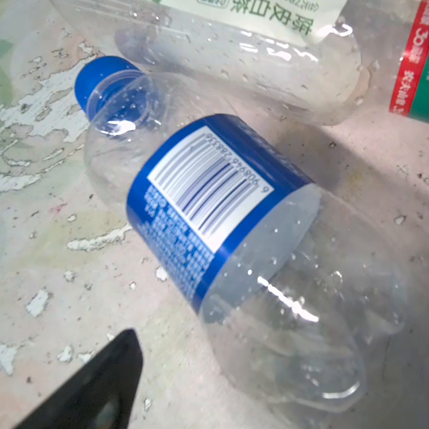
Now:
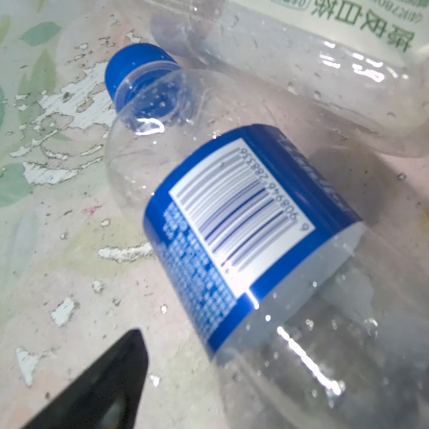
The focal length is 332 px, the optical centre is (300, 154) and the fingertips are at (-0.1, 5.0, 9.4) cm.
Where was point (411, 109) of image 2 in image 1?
[317, 80]
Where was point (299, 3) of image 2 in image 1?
[221, 2]
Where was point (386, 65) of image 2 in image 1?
[292, 46]
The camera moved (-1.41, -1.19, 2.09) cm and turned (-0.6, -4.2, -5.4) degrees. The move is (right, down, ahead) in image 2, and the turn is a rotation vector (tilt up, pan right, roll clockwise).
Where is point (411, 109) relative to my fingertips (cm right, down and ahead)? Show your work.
Same point in image 1: (317, 80)
Lens distortion: small
With the camera's turn undone = (317, 80) rotated by (0.6, 4.2, 5.4) degrees = (349, 79)
Disparity in x = 349 - 411 = -62 px
Pixels from centre = 349 - 300 = 49 px
Depth = (focal length * move right - pixels from centre * move ahead) / disparity = (332 * (-1.41) - 49 * 2.09) / (-62) = (-468.12 - 102.41) / (-62) = -570.53 / (-62) = 9.2 cm
Right of the camera = (x - centre x) * depth / focal length = (411 - 300) * 9.2 / 332 = 3.1 cm
Down from the camera = (y - centre y) * depth / focal length = (109 - 154) * 9.2 / 332 = -1.2 cm
Offset = (right, down, depth) - fingertips = (3.1, -1.2, 9.2) - (-0.1, 5.0, 9.4) = (3.2, -6.2, -0.2) cm
If I closed now, would that point be between the fingertips? no
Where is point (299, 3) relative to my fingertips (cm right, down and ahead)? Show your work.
Same point in image 1: (221, 2)
Lens distortion: small
With the camera's turn undone = (221, 2) rotated by (0.6, 4.2, 5.4) degrees = (261, -6)
Disparity in x = 261 - 299 = -38 px
Pixels from centre = 261 - 300 = -39 px
Depth = (focal length * move right - pixels from centre * move ahead) / disparity = (332 * (-1.41) - (-39) * 2.09) / (-38) = (-468.12 - (-81.51)) / (-38) = -386.61 / (-38) = 10.2 cm
Right of the camera ≈ 0.0 cm
Down from the camera ≈ -4.3 cm
Offset = (right, down, depth) - fingertips = (0.0, -4.3, 10.2) - (-0.1, 5.0, 9.4) = (0.1, -9.3, 0.8) cm
If I closed now, would that point be between the fingertips? no
